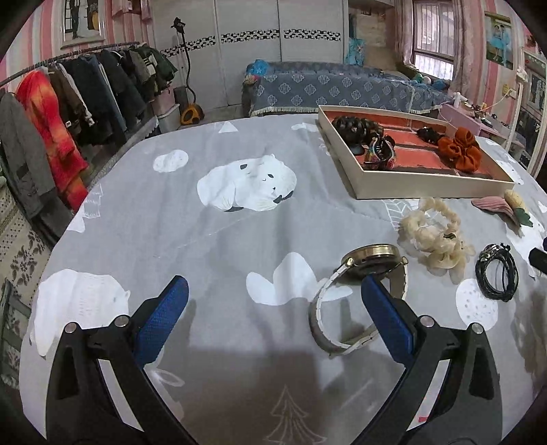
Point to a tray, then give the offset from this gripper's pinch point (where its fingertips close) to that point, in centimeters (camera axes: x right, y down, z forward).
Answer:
(427, 186), offset (17.2, -7.0, 5.8)

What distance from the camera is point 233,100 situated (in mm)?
2992

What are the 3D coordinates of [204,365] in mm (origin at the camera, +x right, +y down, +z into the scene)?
(-43, 93, 105)

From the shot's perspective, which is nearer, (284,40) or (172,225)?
(172,225)

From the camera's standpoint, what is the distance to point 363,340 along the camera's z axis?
102 mm

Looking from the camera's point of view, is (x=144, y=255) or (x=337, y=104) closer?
(x=144, y=255)

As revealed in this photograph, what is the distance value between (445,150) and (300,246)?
307mm

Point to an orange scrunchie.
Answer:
(459, 148)

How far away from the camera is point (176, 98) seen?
2.479 meters

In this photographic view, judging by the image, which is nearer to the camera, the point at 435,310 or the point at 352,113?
the point at 435,310

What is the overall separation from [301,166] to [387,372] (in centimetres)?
22.9

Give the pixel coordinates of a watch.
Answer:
[362,274]

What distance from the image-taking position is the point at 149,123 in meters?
1.807

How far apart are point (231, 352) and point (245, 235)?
0.098 metres

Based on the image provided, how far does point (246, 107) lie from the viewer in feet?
8.324

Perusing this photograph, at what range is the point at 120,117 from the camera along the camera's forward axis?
111.7cm

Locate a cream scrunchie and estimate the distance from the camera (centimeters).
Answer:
(434,236), 13.4 centimeters

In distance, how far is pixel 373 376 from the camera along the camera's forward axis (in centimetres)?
9.2

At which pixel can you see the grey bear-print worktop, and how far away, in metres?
(239,239), 0.178 metres

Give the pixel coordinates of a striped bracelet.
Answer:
[379, 154]

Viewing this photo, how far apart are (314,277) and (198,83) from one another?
3.544 m

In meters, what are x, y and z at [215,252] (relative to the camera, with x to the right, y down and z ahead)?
(-0.048, 0.028, 0.170)

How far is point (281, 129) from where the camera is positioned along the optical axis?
339mm
